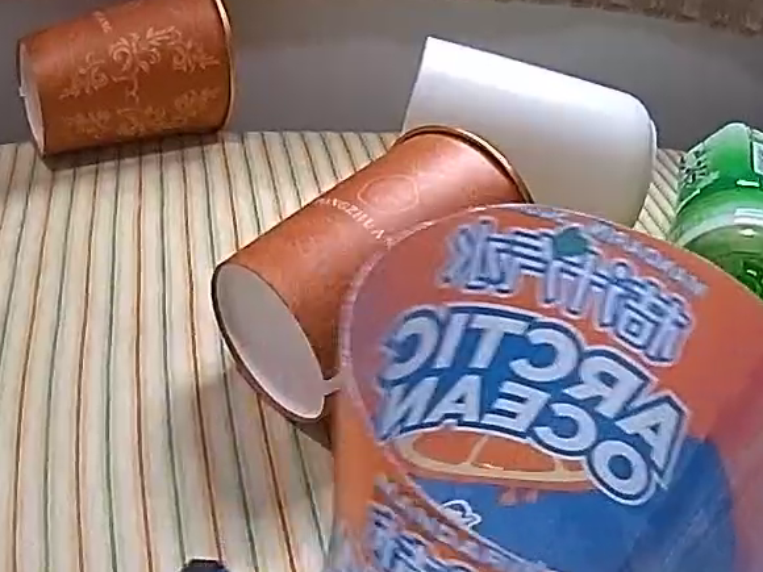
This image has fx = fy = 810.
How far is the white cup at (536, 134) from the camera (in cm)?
30.1
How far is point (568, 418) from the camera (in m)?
0.126
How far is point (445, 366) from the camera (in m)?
0.120
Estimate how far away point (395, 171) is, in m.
0.234
